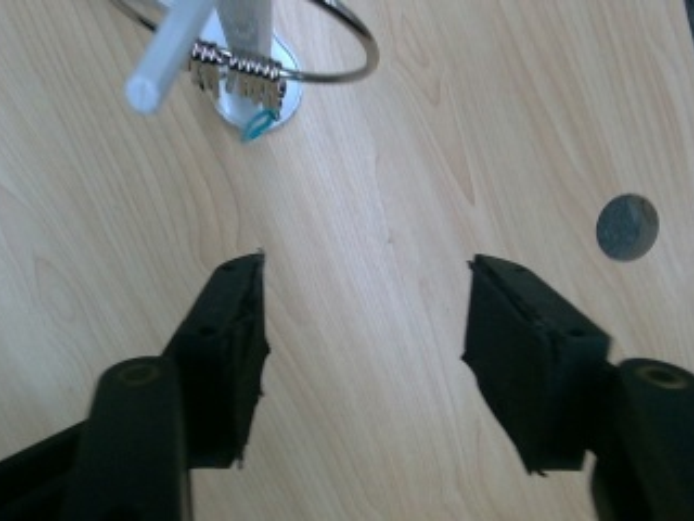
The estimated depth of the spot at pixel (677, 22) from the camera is 33.3 cm.
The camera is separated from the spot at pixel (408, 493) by 35.5 cm.
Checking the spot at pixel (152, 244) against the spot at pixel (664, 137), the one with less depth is the spot at pixel (152, 244).
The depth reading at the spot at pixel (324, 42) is 29.7 cm.
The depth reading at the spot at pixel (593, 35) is 32.5 cm.
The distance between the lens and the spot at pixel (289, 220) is 31.0 cm.
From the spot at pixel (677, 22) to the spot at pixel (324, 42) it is 24.7 cm.
